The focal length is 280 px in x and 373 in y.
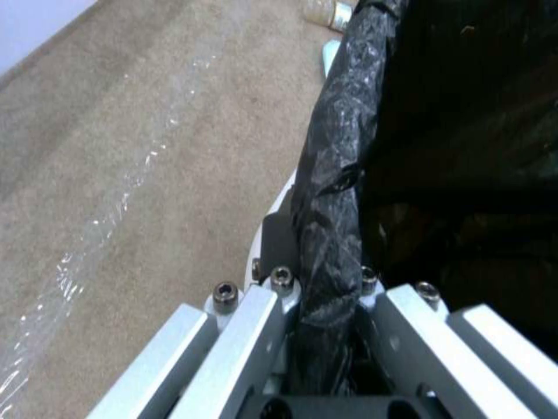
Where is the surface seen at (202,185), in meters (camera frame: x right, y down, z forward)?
(-0.138, -0.032, 0.514)

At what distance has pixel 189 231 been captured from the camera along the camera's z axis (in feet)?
1.555

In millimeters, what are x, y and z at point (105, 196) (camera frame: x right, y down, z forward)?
(-285, -15, 462)

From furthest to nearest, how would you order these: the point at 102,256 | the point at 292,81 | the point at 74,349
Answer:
the point at 292,81, the point at 102,256, the point at 74,349

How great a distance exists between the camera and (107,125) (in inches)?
20.22

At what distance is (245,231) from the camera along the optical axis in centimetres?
49.9

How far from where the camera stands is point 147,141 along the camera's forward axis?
521 millimetres

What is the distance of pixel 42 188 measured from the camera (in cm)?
44.2

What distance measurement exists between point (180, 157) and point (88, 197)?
0.510 feet

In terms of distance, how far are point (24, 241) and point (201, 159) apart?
0.912 feet

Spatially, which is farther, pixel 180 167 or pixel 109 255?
pixel 180 167

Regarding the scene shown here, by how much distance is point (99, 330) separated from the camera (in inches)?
15.24

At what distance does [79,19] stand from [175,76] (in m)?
0.213

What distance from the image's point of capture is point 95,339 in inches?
15.03

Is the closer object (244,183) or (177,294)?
(177,294)

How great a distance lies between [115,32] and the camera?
0.606m

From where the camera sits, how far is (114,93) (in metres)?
0.544

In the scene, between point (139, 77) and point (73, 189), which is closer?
point (73, 189)

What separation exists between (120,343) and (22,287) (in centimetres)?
14.5

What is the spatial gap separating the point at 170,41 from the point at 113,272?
1.355 feet

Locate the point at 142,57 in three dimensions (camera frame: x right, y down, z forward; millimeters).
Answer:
(-289, -240, 597)

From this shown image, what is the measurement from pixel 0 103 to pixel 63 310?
31.1 cm

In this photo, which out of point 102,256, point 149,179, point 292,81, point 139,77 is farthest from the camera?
point 292,81
